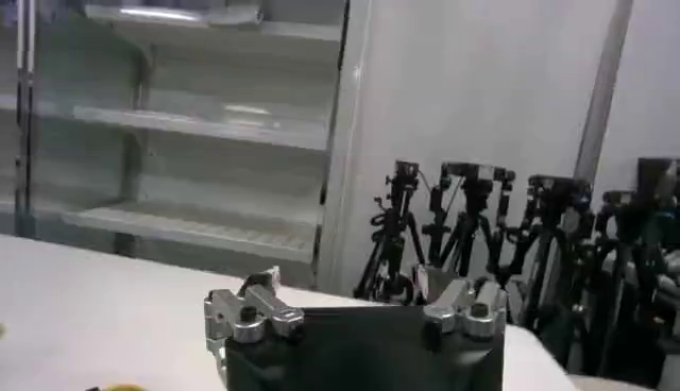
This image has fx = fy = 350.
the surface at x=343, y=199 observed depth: 160cm.
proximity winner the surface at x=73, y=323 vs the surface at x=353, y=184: The surface at x=73, y=323.
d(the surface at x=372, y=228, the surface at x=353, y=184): 22cm.
